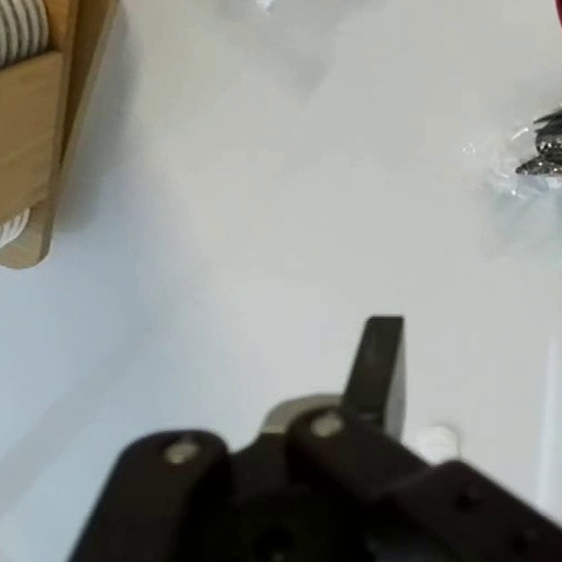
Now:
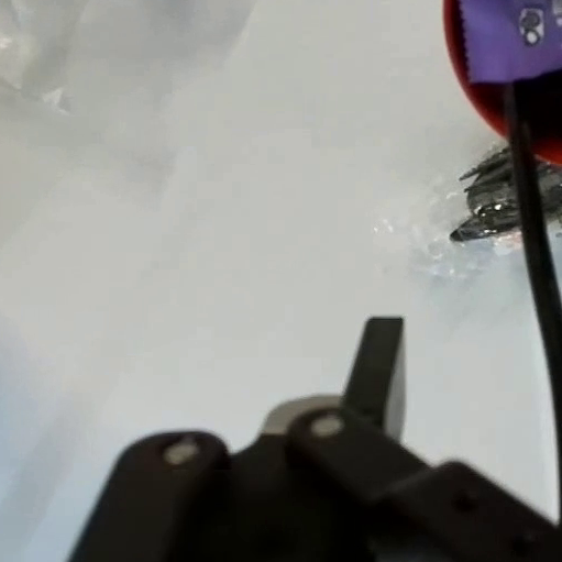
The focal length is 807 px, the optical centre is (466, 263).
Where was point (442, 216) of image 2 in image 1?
[515, 146]
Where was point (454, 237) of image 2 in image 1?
[519, 169]
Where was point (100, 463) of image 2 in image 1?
[200, 314]
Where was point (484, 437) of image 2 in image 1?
[507, 350]
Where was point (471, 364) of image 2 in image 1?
[510, 282]
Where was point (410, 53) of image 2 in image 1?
[518, 22]
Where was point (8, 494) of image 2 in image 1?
[120, 328]
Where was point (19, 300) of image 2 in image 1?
[183, 162]
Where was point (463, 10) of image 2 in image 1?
out of view
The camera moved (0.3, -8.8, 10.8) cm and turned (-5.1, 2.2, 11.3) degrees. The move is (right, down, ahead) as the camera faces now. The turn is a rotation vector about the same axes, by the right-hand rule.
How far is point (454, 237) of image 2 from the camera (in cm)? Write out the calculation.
Same point in image 1: (519, 169)
Lens distortion: small
Without the rotation = (519, 169) rotated by (5.1, -2.2, -11.3) degrees = (462, 90)
Shift in y = 90 - 237 = -147 px
Pixels from centre = 90 - 263 = -173 px
Depth = (focal length × move down - pixels from centre × move ahead) / shift = (807 × (-8.8) - (-173) × 10.8) / (-147) = (-7101.6 - (-1868.4)) / (-147) = -5233.2 / (-147) = 35.6 cm
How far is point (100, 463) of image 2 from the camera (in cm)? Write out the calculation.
Same point in image 1: (200, 314)
Lens distortion: small
Without the rotation = (200, 314) rotated by (5.1, -2.2, -11.3) degrees = (175, 297)
Shift in y = 297 - 463 = -166 px
Pixels from centre = 297 - 263 = 34 px
Depth = (focal length × move down - pixels from centre × move ahead) / shift = (807 × (-8.8) - 34 × 10.8) / (-166) = (-7101.6 - 367.2) / (-166) = -7468.8 / (-166) = 45.0 cm
